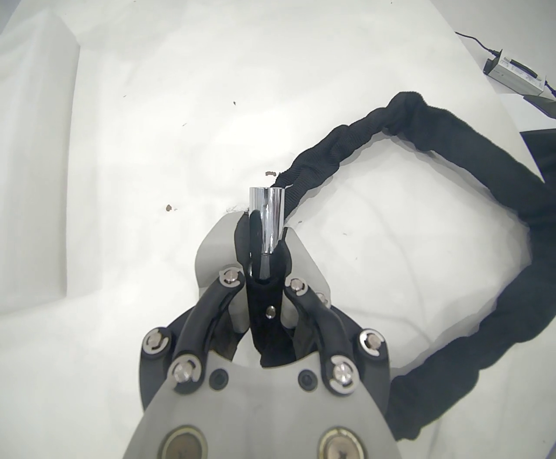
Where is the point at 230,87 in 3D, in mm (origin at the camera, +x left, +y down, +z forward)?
(32, -130, 180)

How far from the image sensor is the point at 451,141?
0.427ft

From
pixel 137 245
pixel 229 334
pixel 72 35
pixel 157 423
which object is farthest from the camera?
pixel 72 35

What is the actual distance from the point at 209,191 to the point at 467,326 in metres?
0.191

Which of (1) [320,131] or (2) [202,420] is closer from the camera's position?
(2) [202,420]

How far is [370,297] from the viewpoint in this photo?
0.127 meters

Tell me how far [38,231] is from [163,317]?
0.112m

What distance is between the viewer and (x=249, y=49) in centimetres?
19.1

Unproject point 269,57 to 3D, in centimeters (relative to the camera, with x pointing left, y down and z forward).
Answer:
(-0.3, -16.4, 18.6)

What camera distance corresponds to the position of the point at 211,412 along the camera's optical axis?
52 mm

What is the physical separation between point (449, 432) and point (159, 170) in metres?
0.259

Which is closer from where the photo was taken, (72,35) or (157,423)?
(157,423)

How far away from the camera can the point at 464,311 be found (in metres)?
0.120

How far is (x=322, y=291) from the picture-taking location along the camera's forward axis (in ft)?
0.290

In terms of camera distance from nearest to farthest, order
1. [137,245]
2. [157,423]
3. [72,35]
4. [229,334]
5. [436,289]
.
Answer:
[157,423], [229,334], [436,289], [137,245], [72,35]

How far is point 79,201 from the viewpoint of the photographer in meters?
0.164

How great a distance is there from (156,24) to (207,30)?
0.229ft

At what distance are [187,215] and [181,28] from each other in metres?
0.219

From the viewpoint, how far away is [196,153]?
0.539 ft

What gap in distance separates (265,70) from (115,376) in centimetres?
26.5

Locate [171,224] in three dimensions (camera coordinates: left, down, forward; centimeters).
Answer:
(6.9, -0.6, 15.0)

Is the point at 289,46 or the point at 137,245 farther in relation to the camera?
the point at 289,46

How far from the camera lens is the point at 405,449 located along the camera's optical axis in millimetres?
105
